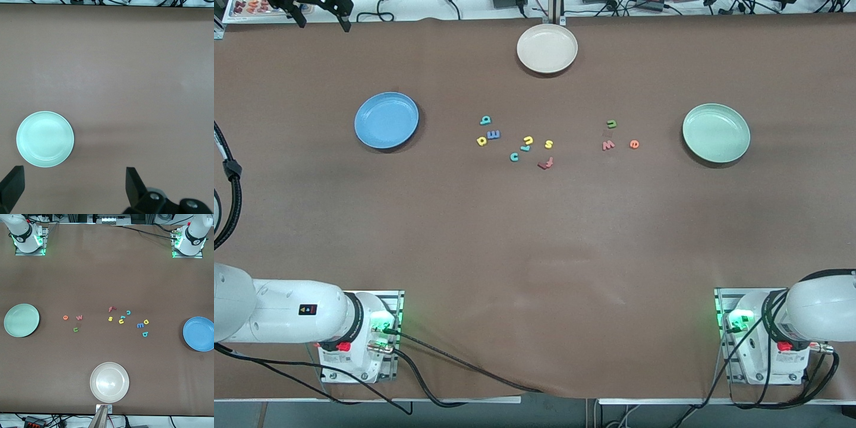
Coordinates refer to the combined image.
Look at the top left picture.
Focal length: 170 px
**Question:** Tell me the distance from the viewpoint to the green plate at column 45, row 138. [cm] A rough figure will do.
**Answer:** 62

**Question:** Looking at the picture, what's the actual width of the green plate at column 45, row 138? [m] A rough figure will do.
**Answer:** 0.20

